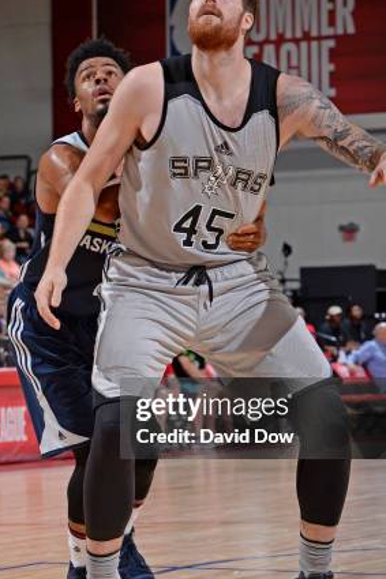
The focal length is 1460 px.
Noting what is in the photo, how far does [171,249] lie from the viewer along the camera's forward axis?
4.25 metres

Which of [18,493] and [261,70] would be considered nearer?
[261,70]

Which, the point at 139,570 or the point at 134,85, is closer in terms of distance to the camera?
the point at 134,85

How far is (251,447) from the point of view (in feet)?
15.4

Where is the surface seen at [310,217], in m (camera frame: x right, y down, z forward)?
(1.85, -1.14, 23.00)

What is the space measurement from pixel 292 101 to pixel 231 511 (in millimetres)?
4479

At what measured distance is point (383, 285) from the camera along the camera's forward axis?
65.7 feet

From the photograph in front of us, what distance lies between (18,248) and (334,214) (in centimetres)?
625

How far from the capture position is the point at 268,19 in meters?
23.1

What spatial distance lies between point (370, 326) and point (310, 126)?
14.4 m

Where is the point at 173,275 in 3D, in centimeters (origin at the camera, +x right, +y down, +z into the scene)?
(-6, -4, 427)

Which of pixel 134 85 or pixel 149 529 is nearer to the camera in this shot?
pixel 134 85

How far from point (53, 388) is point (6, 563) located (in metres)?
1.64

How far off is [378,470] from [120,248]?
26.5 ft

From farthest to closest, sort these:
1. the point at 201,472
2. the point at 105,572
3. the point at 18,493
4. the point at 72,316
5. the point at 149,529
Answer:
the point at 201,472 > the point at 18,493 > the point at 149,529 > the point at 72,316 > the point at 105,572

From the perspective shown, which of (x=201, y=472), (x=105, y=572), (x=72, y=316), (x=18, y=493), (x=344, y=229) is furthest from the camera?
(x=344, y=229)

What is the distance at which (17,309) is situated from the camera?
5063 millimetres

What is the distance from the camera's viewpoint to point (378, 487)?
1017 cm

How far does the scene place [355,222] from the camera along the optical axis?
22.7 m

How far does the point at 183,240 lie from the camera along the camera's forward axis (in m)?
4.24

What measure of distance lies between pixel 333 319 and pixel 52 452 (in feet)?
41.3

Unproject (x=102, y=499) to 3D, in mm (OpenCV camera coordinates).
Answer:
(-255, 595, 4140)

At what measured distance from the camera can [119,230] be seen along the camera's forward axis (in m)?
4.65
